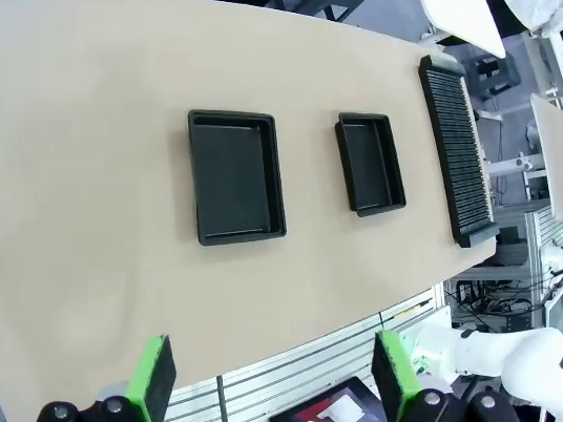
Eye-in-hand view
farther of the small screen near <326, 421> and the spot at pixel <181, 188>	The small screen near <326, 421>.
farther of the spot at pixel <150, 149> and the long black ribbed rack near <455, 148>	The long black ribbed rack near <455, 148>.
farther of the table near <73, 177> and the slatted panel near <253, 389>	The slatted panel.
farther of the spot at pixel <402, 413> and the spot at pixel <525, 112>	The spot at pixel <525, 112>.
